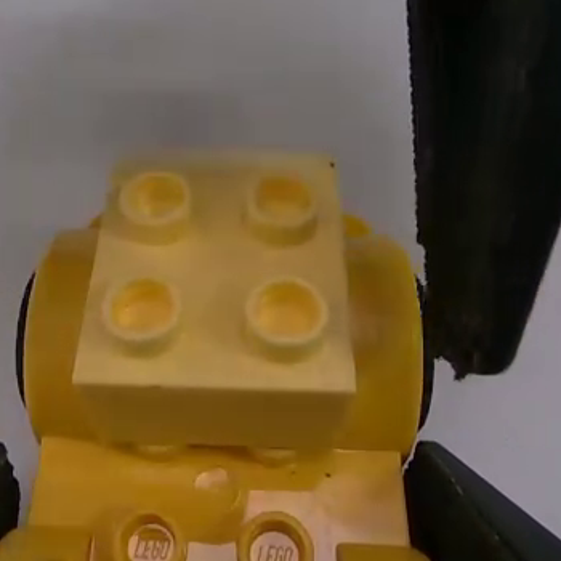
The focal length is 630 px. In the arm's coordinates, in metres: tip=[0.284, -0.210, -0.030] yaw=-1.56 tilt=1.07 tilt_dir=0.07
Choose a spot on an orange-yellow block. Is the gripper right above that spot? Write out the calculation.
Orange-yellow block: at (66, 489)
Spot straight below the gripper: (202, 480)
Gap right in the image ≈ -0.018 m
Gap up in the image ≈ -0.004 m
Image right, in the arm's axes = (cos(yaw), sin(yaw)) = (cos(-1.56), sin(-1.56)) = (0.011, -1.000)
Image up, in the arm's axes = (-sin(yaw), cos(yaw)) = (1.000, 0.011)
Move = gap right × image right + gap up × image up = -0.018 × (0.011, -1.000) + (-0.004) × (1.000, 0.011) = (-0.004, 0.018) m
New position = tip + move = (0.284, -0.210) + (-0.004, 0.018) = (0.280, -0.192) m
Length of the move = √((-0.004)² + 0.018²) = 0.018 m
Lined up (within 0.02 m)? 0.018 < 0.02, so yes
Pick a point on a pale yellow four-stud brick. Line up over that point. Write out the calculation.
Pale yellow four-stud brick: at (217, 249)
Spot straight below the gripper: (202, 480)
Gap right in the image ≈ 0.005 m
Gap up in the image ≈ 0.022 m
Image right, in the arm's axes = (cos(yaw), sin(yaw)) = (cos(-1.56), sin(-1.56)) = (0.011, -1.000)
Image up, in the arm's axes = (-sin(yaw), cos(yaw)) = (1.000, 0.011)
Move = gap right × image right + gap up × image up = 0.005 × (0.011, -1.000) + 0.022 × (1.000, 0.011) = (0.022, -0.005) m
New position = tip + move = (0.284, -0.210) + (0.022, -0.005) = (0.306, -0.215) m
Length of the move = √(0.022² + (-0.005)²) = 0.023 m
Lined up already (within 0.02 m)? 0.023 ≥ 0.02, so no
